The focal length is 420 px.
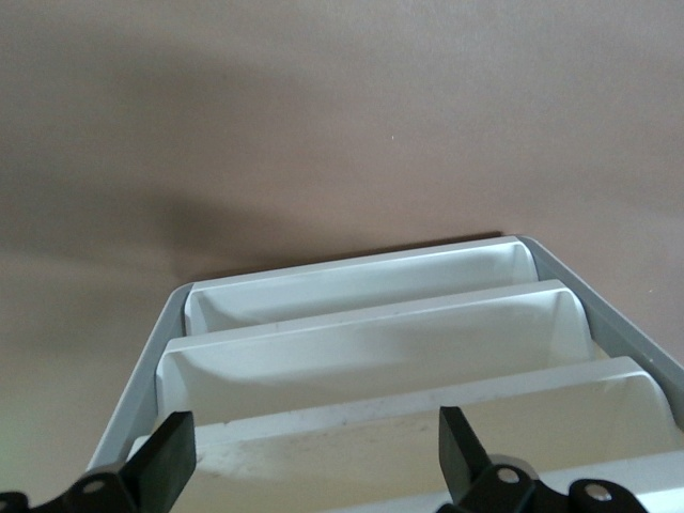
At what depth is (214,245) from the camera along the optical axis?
1.010 ft

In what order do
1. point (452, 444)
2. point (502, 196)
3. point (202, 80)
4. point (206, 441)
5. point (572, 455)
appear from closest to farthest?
1. point (452, 444)
2. point (206, 441)
3. point (572, 455)
4. point (202, 80)
5. point (502, 196)

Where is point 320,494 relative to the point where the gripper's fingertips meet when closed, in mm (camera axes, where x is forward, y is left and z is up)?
(51, 3, -60)

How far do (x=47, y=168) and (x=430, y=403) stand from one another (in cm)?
27.5

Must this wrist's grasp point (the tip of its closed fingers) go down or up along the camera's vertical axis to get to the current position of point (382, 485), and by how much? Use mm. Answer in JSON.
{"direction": "down", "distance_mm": 55}

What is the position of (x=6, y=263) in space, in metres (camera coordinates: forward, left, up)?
(0.295, 0.243, -0.002)

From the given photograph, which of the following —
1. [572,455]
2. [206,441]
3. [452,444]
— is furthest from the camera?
[572,455]

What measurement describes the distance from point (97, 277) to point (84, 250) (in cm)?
2.3

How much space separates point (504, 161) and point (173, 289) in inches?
10.57

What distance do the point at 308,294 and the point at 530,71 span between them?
217 mm

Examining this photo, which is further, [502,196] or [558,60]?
[502,196]

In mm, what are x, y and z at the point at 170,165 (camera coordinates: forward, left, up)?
(275, 117, 64)

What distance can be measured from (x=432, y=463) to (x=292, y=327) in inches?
4.21

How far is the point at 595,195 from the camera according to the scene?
0.324 meters

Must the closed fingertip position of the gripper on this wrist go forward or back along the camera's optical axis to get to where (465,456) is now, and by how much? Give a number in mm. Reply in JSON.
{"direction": "back", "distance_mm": 48}

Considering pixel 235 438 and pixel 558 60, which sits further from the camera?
pixel 558 60

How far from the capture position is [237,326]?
0.312 m

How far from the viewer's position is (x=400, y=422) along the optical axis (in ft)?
0.634

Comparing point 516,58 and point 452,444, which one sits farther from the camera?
point 516,58

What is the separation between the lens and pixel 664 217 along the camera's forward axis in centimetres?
34.2

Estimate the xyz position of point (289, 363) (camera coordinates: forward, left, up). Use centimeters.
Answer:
(25.7, 3.5, -6.4)

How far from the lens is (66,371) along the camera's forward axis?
34.9cm

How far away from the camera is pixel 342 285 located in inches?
12.28

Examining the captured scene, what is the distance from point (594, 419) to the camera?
0.672ft

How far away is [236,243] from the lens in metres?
0.309

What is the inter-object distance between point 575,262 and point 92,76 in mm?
382

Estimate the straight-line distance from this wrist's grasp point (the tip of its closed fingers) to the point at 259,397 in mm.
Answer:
113
